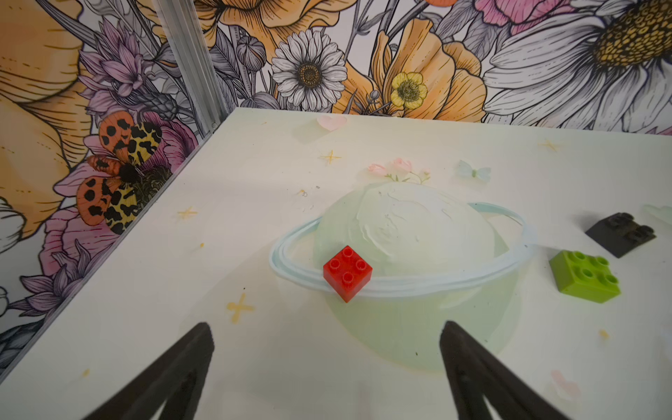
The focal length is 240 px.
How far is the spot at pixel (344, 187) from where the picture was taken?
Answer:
298 mm
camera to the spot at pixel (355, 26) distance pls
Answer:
337 mm
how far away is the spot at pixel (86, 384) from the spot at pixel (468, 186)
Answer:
397 mm
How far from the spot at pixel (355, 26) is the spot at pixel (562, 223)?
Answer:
346 mm
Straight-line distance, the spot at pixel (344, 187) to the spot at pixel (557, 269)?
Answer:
220 mm
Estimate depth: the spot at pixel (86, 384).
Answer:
168 mm
